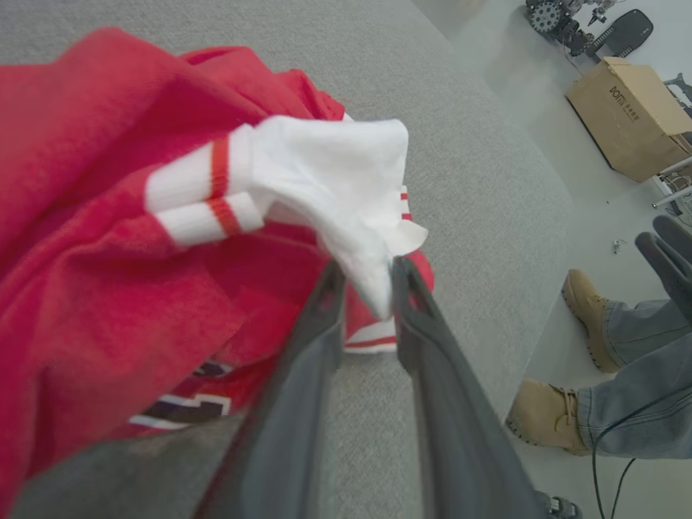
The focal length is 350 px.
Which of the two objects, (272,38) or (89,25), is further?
(272,38)

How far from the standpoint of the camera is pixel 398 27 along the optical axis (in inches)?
13.94

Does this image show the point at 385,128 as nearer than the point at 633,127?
Yes

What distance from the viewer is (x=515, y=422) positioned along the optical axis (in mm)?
621

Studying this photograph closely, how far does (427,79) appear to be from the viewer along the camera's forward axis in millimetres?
328

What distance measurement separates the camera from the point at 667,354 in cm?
56.0

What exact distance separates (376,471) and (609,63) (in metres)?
2.44

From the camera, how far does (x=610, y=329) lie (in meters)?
0.82

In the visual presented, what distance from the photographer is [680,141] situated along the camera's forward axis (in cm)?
164.3

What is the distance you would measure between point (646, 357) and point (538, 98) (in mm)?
1708

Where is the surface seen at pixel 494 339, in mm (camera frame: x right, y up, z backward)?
(100, -54, -233)

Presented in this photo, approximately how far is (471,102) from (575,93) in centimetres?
212.0

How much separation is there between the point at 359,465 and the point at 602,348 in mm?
932

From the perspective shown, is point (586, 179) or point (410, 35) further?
point (586, 179)

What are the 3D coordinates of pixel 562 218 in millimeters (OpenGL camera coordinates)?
(243, 47, -384)

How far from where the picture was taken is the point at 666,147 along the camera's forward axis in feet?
5.40

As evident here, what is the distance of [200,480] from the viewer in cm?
11.5

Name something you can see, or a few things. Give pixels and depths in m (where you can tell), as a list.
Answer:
- white sleeve [331, 174]
- cardboard box [633, 114]: 1.659 m
